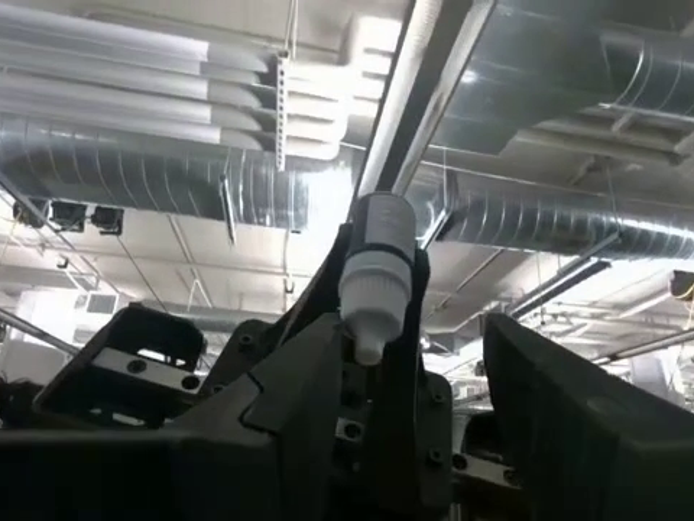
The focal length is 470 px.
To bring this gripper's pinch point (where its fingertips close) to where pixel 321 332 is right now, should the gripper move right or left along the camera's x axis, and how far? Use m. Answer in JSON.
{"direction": "left", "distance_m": 0.023}

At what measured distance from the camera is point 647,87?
4.634ft

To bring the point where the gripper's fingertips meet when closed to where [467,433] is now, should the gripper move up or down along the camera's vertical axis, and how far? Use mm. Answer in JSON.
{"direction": "down", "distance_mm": 56}

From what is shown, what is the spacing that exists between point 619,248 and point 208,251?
280.1cm

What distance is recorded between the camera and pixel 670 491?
0.158 feet

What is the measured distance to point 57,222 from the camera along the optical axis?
10.317ft

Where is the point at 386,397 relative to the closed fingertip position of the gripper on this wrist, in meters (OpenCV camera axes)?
(-0.006, 0.023, 0.031)

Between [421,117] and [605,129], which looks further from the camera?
[605,129]

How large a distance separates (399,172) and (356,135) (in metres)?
0.544

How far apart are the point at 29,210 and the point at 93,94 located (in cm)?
142.4

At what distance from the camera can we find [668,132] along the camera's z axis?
2.170 meters

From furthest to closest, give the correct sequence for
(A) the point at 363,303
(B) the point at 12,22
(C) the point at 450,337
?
(C) the point at 450,337 > (B) the point at 12,22 > (A) the point at 363,303

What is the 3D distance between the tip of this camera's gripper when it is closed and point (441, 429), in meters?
0.067

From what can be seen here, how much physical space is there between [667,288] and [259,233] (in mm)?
3099

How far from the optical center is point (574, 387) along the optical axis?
0.068 meters

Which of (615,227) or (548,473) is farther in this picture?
(615,227)

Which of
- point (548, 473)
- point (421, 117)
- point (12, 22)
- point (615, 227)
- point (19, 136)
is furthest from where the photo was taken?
point (615, 227)

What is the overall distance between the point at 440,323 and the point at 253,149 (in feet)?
9.523

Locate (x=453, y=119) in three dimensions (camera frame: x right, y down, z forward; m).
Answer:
(0.390, -0.516, 1.686)

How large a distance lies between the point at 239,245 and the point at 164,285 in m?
1.173

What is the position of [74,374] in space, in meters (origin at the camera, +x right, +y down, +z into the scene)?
(-0.094, 0.039, 0.168)

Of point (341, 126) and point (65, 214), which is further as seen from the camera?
point (65, 214)

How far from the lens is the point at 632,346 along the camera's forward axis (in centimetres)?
408.2

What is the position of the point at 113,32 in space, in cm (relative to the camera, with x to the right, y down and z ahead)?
(-82.7, -81.0, 170.4)

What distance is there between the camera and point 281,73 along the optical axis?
5.700 feet

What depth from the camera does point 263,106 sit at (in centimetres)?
196.0

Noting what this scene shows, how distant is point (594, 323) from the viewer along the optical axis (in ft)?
12.938
